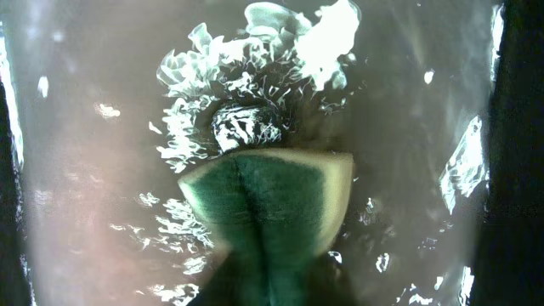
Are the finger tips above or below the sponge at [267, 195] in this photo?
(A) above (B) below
B
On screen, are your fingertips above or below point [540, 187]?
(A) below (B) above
A
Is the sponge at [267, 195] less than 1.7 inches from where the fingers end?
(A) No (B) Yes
B
